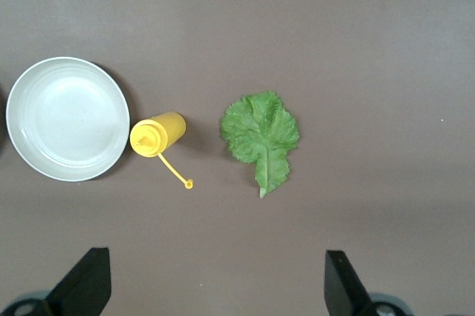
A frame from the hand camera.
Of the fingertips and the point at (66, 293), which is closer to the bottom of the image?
The point at (66, 293) is nearer the bottom of the image than the fingertips.

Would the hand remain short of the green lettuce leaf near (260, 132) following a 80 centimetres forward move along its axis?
no

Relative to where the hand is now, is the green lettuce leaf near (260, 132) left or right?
I'm going with right.

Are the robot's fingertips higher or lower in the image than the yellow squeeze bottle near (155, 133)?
In the image, the robot's fingertips appear lower than the yellow squeeze bottle near (155, 133).

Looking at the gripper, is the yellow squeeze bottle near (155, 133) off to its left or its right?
Should be left.

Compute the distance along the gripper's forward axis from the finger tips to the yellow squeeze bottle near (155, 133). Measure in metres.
That'd be 0.287 metres.

